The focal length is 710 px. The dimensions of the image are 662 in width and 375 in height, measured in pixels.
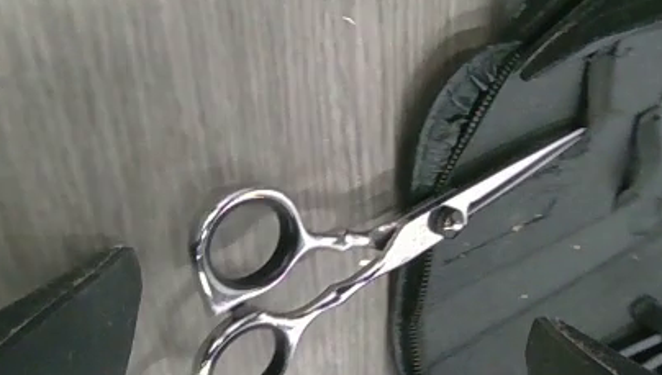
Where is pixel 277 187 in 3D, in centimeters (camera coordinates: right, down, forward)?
(-1.3, 0.0, 17.7)

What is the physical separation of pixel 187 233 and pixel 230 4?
52 mm

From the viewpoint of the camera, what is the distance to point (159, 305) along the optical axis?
165mm

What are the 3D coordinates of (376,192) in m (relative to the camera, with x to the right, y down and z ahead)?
(0.013, 0.002, 0.201)

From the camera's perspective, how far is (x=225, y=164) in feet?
0.540

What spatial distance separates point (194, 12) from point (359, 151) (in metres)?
0.062

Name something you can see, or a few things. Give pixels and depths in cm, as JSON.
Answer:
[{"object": "case", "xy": [608, 262], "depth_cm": 29.5}]

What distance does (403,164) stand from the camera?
20.5 centimetres

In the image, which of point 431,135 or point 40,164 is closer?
point 40,164

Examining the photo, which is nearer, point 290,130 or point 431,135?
point 290,130

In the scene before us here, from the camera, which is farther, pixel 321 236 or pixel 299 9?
pixel 321 236

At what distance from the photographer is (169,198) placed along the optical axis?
158mm

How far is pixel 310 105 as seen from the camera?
0.176m

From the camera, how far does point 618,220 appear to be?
0.290m

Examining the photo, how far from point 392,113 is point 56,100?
91 mm

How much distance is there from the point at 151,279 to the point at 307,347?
0.060m

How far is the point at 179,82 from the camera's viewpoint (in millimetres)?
151

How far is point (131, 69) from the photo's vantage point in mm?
143
